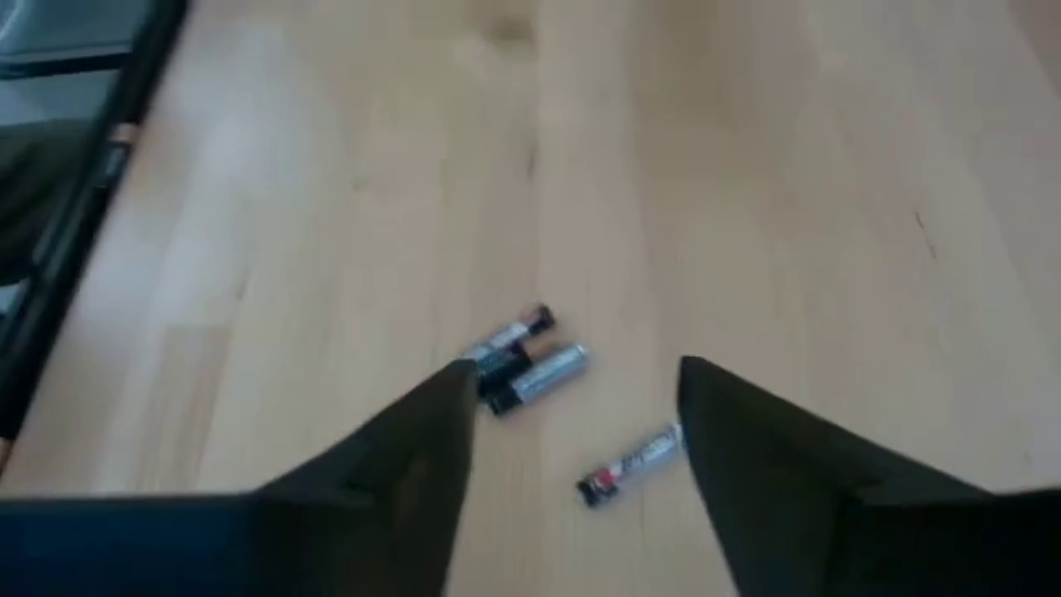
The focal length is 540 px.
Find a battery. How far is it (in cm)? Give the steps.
Position in the image: (566, 364)
Edge pixels: (491, 407), (585, 352)
Size in the image = sqrt((585 - 491)^2 + (407 - 352)^2) = 109 px
Real size: about 4.3 cm
Depth = focal length * real size / size in the image = 540 * 4.3 / 109 = 21.3 cm
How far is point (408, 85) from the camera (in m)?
0.296
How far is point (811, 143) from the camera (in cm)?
24.9
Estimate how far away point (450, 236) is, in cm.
25.2
